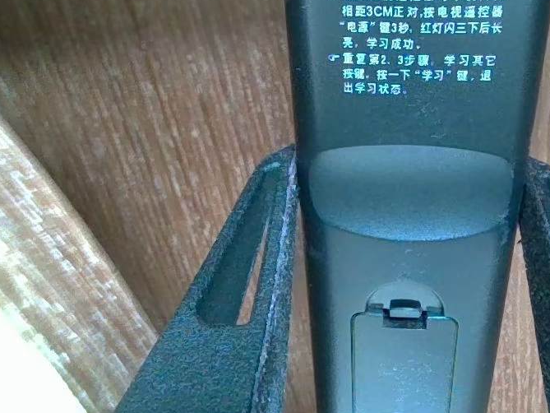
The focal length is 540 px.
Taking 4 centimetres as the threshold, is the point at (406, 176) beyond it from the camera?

yes

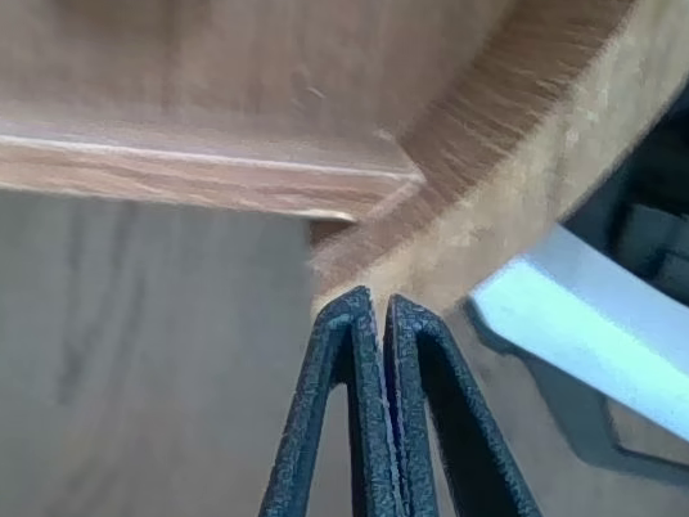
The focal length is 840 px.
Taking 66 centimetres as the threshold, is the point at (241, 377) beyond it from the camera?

yes

